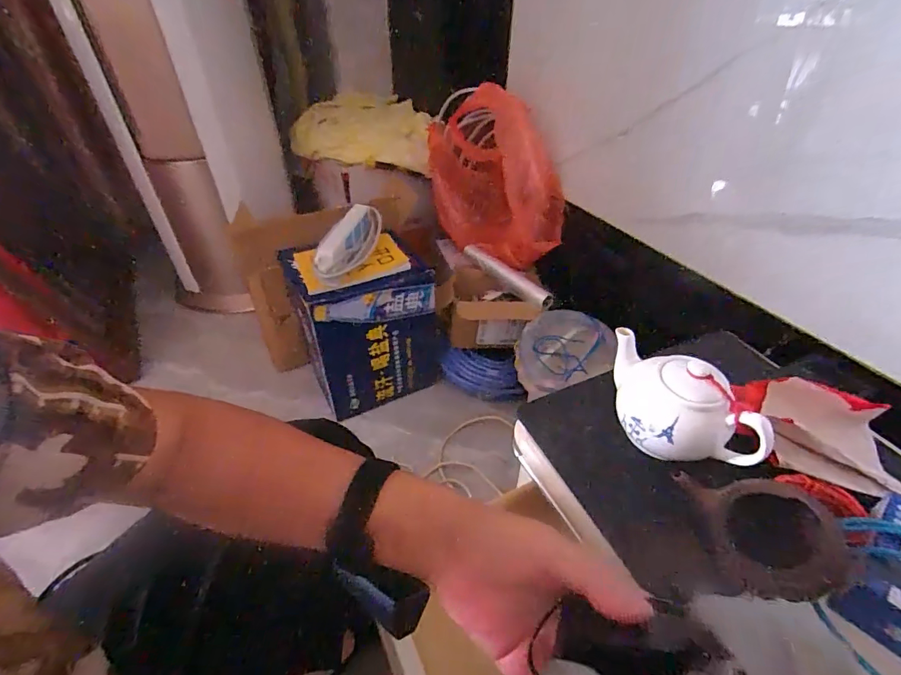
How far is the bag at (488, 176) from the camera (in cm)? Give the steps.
Endpoints: (496, 84), (496, 258)
Actual size ≈ 40.9 cm
Size in pixels = 258 - 84 = 174 px
Focal length ≈ 440 px
Distance = focal length * actual size / size in pixels = 440 * 40.9 / 174 = 103.4 cm
